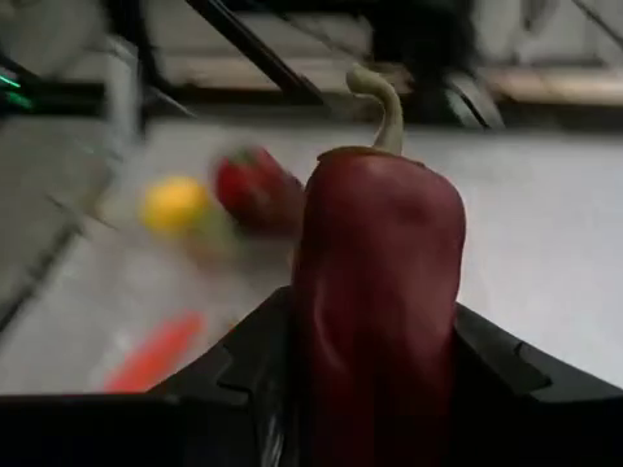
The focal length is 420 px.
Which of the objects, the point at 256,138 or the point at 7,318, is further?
the point at 256,138

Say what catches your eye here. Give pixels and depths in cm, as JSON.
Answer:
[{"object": "chilli", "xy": [379, 299], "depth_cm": 7.7}]

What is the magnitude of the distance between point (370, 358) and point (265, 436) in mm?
23

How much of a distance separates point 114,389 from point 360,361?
281 millimetres

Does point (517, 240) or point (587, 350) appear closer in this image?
point (587, 350)

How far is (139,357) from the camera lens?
0.319 metres

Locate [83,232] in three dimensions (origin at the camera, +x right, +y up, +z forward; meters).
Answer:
(-0.231, 0.001, 0.424)

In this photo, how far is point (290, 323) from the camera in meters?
0.085

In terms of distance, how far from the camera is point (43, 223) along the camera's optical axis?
16.83 inches

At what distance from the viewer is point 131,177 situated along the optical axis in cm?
48.4

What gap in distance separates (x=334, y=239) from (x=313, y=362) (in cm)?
2.4

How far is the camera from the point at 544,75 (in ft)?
1.971

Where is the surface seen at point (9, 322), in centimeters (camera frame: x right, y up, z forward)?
(-25.4, -7.5, 35.2)

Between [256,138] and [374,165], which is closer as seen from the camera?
[374,165]

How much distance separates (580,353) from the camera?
313 millimetres

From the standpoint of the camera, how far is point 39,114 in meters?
0.584

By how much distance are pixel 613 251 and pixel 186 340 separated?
388 millimetres

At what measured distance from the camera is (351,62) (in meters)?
0.640
